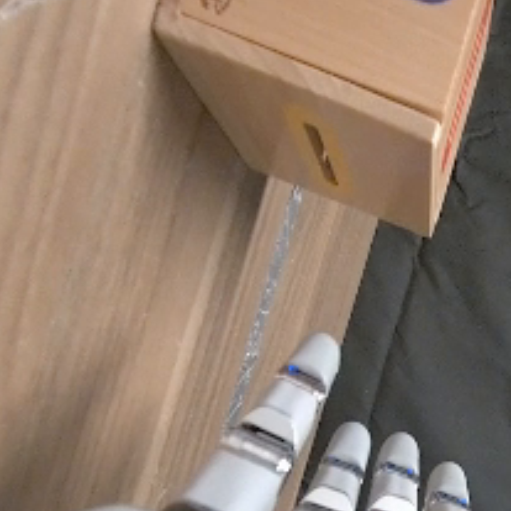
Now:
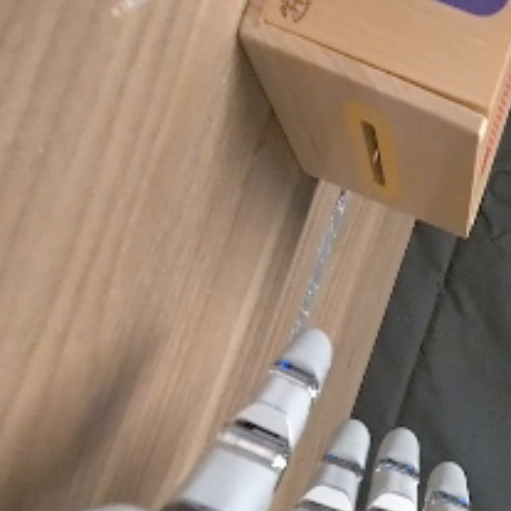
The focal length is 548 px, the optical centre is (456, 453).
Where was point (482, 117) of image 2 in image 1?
[436, 122]
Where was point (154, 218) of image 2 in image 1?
[66, 252]
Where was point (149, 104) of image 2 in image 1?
[45, 127]
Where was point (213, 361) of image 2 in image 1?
[158, 386]
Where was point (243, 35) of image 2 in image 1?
[158, 31]
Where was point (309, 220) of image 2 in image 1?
[261, 219]
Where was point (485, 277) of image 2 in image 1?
[461, 251]
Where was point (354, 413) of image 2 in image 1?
[329, 399]
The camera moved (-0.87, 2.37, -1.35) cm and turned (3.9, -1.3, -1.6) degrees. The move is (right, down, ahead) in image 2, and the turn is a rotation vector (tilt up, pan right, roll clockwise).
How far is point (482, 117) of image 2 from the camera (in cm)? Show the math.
Match in image 1: (436, 122)
Lens distortion: small, but non-square pixels can throw off triangulation
Depth by eye ≈ 18.6 cm
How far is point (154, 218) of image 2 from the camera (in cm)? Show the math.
Match in image 1: (66, 252)
Lens distortion: small, but non-square pixels can throw off triangulation
Depth by eye ≈ 17.1 cm
